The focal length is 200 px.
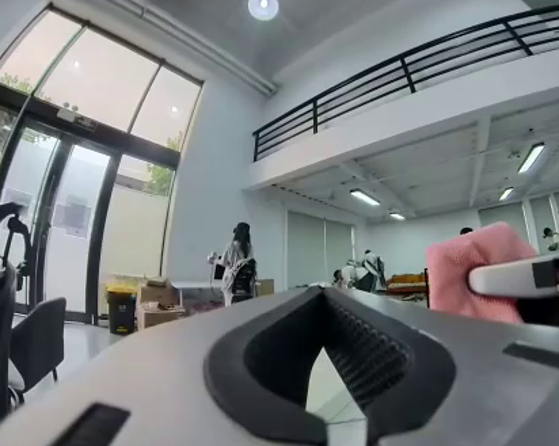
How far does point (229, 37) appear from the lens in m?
3.504

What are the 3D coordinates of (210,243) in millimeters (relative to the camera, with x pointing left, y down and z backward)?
(1135, 349, -3462)

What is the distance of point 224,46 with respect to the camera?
3.429m

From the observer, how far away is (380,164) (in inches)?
122.10

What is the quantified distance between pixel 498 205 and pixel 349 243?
5074 mm

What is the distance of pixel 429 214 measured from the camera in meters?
5.546

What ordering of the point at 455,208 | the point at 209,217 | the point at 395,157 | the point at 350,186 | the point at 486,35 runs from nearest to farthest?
the point at 486,35
the point at 395,157
the point at 209,217
the point at 350,186
the point at 455,208

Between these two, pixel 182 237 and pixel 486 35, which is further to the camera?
pixel 182 237

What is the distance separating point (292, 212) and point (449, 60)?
4209mm

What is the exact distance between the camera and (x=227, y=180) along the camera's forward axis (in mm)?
3764

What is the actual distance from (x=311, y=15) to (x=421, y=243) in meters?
7.015

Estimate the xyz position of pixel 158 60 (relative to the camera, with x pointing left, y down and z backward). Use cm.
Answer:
(250.8, -295.5, -303.4)

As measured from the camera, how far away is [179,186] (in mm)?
3204

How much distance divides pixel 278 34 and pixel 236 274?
15.944 feet

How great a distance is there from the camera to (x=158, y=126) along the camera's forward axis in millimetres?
3170

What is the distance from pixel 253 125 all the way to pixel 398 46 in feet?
10.658

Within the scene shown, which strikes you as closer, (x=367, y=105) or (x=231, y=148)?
(x=367, y=105)

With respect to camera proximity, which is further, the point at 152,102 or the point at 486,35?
the point at 152,102

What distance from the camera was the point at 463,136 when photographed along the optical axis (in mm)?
1955

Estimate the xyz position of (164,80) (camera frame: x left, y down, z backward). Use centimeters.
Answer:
(231.2, -256.6, -320.0)

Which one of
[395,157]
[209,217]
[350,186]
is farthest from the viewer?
[350,186]

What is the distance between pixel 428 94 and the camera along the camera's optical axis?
5.173 ft

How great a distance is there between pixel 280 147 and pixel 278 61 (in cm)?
219.8
